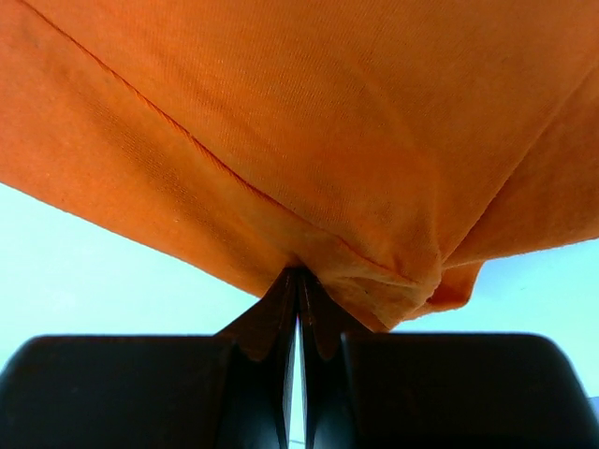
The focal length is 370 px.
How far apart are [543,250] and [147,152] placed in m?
0.146

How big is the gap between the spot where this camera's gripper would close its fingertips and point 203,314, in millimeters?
56

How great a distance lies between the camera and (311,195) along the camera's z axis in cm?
11.7

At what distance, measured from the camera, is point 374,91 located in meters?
0.105

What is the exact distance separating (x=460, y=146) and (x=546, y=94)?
0.086 feet

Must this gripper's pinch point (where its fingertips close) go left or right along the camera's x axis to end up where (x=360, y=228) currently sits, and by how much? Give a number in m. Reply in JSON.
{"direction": "right", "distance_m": 0.021}

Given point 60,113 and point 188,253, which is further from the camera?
point 188,253

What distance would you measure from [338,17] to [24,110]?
9.8 cm

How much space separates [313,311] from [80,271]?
0.344 feet

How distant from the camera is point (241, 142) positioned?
0.369 ft

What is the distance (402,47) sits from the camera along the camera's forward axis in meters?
0.099

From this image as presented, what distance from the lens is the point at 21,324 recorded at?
0.183 m

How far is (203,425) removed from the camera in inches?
1.14

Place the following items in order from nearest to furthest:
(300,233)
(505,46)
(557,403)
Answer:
(557,403) → (505,46) → (300,233)

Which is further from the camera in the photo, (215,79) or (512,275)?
(512,275)

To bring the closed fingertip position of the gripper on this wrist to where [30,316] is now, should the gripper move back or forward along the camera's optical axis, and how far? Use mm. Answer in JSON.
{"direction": "forward", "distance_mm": 28}

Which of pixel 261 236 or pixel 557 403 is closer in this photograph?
pixel 557 403

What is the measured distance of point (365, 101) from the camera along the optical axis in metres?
0.107

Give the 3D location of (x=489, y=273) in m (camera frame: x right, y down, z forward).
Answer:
(0.078, 0.021, 0.149)

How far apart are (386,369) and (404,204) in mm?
95

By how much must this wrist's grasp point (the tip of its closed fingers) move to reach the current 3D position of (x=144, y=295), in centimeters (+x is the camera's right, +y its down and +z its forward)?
(-6.6, 1.1, 1.1)

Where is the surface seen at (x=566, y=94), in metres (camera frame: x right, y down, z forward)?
(0.077, -0.037, 0.104)

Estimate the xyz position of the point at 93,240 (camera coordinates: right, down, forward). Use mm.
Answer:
(-74, 7, 133)

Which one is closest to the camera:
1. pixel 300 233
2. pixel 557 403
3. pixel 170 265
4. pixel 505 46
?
pixel 557 403

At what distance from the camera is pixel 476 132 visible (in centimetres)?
11.1

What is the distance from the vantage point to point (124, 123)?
0.116 meters

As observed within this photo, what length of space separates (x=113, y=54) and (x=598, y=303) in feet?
0.725
